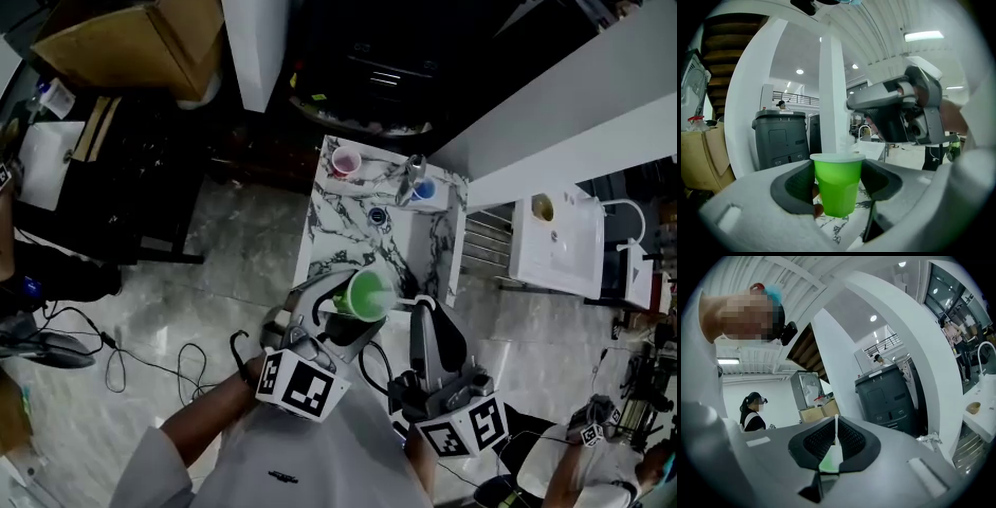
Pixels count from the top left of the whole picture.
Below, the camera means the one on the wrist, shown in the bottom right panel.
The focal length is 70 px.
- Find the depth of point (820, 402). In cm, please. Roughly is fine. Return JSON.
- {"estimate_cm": 118}
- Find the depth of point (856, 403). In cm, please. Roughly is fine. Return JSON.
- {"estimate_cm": 106}
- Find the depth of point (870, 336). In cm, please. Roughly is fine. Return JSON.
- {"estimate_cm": 492}
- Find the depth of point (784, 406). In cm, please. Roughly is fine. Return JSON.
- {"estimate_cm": 248}
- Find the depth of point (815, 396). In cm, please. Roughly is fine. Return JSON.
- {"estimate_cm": 156}
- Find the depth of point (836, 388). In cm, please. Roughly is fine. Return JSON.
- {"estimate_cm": 85}
